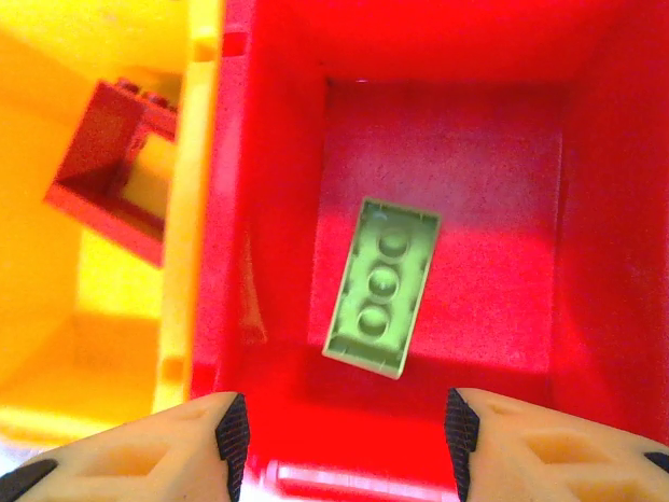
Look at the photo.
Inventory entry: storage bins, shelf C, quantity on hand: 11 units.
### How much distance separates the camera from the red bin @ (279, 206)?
14.1 cm.

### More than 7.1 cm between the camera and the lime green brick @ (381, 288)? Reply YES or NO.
YES.

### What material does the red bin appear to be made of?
It appears to be plastic.

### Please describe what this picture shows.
The picture shows a light green toy brick lying upside down in a red bin, beside a yellow bin holding a red frame-like piece, with two gripper fingers visible at the lower edge.

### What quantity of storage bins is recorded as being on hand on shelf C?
11 units.

